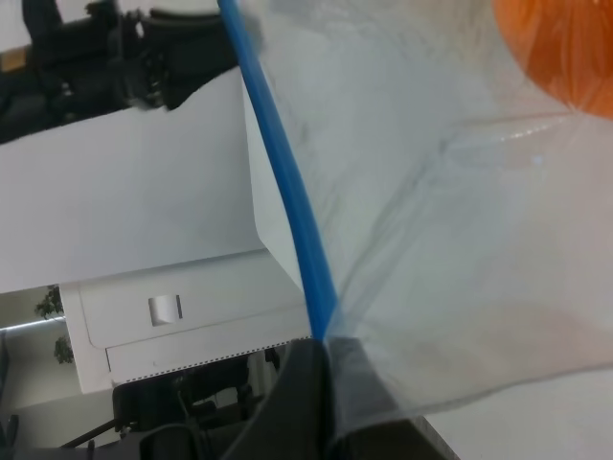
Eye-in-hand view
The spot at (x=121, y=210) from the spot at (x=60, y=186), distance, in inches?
about 3.1 in
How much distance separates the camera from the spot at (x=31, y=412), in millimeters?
about 2597 mm
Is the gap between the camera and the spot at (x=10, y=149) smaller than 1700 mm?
yes
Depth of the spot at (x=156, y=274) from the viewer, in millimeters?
about 1046 mm
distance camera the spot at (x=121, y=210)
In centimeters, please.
about 76.6 cm
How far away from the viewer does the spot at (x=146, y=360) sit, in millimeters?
about 1123 mm
